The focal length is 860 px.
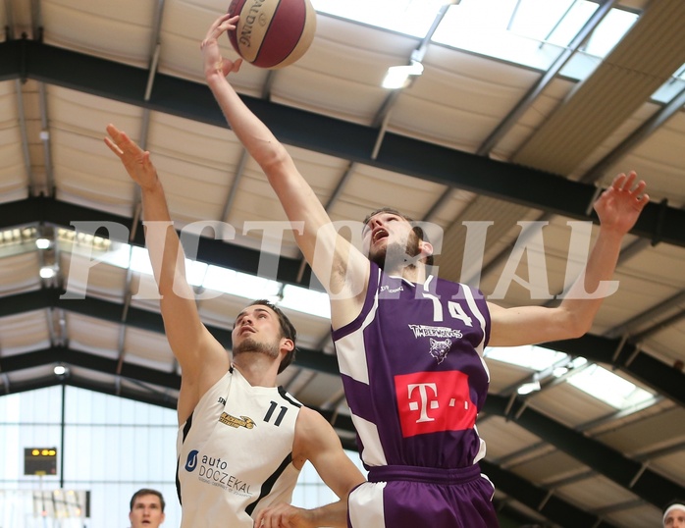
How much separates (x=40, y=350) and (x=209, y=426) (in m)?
25.2

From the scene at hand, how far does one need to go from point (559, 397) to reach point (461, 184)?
1003 centimetres

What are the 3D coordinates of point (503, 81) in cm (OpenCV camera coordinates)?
(203, -229, 1088)

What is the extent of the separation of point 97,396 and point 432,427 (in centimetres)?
2758

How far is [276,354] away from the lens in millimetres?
4977

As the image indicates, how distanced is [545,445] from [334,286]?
2167 cm

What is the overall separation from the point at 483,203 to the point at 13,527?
29.9ft

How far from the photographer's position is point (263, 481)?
4.31m

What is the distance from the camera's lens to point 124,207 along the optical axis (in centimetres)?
1775

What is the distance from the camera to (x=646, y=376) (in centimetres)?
1666

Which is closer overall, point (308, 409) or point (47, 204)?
point (308, 409)

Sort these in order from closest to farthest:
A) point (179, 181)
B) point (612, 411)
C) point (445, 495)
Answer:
point (445, 495) < point (179, 181) < point (612, 411)

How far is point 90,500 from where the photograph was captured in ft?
88.5

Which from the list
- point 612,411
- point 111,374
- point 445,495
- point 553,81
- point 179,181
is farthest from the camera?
point 111,374

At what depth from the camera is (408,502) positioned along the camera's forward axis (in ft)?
9.17

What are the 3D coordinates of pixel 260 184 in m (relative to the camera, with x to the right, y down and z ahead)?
(-1.41, -1.37, 14.84)

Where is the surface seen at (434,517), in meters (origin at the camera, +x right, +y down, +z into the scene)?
(0.29, 0.81, 2.78)

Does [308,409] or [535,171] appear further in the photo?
[535,171]

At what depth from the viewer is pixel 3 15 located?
40.5ft

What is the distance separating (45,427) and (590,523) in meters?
17.5

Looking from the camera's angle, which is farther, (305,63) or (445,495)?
(305,63)

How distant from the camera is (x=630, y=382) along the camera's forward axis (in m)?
18.6

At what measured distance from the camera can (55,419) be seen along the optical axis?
2839 centimetres
